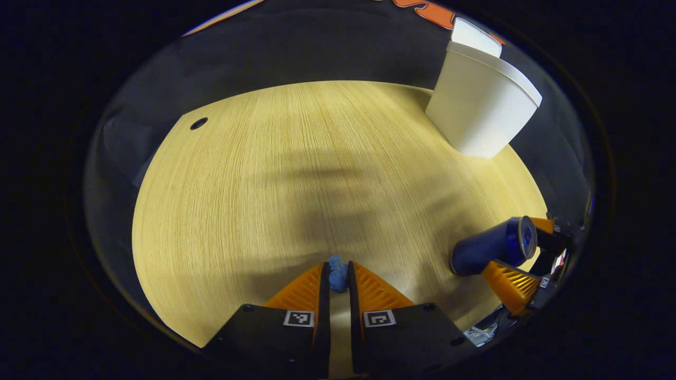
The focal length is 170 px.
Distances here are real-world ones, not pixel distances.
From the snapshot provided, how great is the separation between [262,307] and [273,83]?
453mm

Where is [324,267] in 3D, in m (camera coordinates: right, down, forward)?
(-0.009, 0.061, 0.113)

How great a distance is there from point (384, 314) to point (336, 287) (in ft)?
0.167

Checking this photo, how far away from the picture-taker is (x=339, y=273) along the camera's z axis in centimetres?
10.8

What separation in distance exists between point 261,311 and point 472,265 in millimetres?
189

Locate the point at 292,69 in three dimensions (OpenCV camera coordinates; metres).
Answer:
(-0.105, -0.329, 0.280)

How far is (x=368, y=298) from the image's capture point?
78 mm

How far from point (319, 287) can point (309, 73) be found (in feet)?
1.486

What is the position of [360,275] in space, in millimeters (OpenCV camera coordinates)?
(16, 65, 105)

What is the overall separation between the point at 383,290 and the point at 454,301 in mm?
145

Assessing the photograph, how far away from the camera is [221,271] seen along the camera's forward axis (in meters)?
0.131

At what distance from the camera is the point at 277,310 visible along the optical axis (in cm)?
5.7

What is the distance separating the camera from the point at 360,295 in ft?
0.267

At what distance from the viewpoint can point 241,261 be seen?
0.460ft

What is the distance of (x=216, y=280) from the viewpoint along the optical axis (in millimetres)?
125

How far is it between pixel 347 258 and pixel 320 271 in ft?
0.162

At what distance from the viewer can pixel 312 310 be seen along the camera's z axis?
0.215ft

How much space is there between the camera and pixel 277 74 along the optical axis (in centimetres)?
28.0
